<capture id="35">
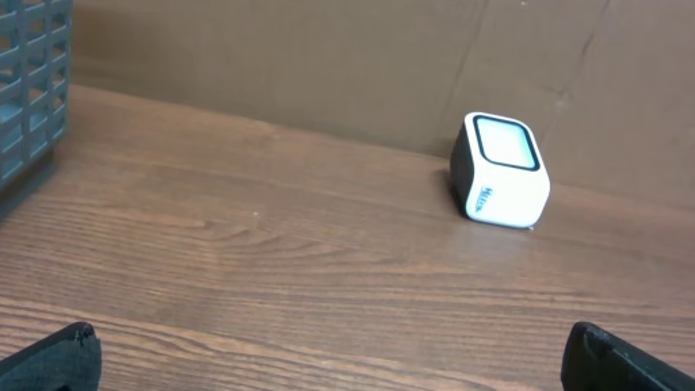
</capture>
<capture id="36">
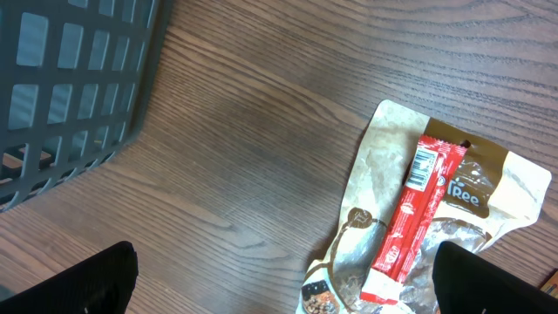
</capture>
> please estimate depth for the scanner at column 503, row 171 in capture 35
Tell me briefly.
Close to 485 mm.
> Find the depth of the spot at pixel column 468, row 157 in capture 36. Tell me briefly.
The spot at pixel column 468, row 157 in capture 36 sits about 230 mm away.
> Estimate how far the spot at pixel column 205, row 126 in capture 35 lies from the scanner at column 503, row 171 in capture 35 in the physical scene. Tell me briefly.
Roughly 363 mm.
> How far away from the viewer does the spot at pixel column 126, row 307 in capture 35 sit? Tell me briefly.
The spot at pixel column 126, row 307 in capture 35 sits about 292 mm away.
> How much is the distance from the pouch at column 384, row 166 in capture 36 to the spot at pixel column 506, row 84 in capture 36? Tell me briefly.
I'd say 117 mm.
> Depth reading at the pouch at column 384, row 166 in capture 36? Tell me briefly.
Depth: 246 mm.
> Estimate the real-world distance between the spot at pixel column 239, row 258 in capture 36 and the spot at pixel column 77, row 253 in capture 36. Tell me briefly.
~225 mm
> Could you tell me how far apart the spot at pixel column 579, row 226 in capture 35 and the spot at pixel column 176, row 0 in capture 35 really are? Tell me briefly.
Around 575 mm, point to point.
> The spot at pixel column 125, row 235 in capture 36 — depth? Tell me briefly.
Its depth is about 342 mm.
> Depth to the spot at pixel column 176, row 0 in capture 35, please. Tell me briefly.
542 mm from the camera.
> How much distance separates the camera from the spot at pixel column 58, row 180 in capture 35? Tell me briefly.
That's 392 mm.
